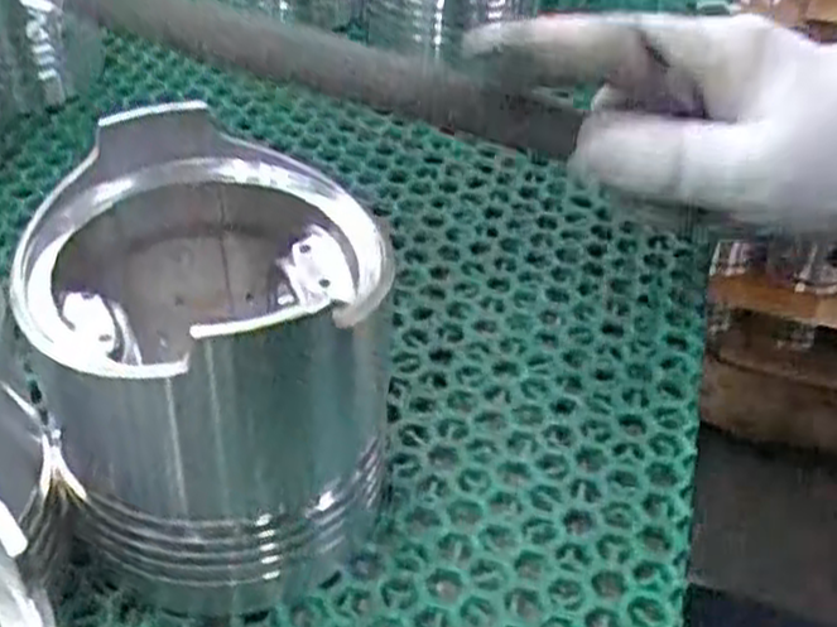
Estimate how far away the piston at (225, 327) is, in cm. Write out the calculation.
Opposite edges: (200, 102), (203, 615)
Actual span ≈ 12.8 cm
Span in the image = sqrt((203 - 200)^2 + (615 - 102)^2) = 513 px
Focal length ≈ 1000 px
Depth = focal length * actual span / span in the image = 1000 * 12.8 / 513 = 25.0 cm
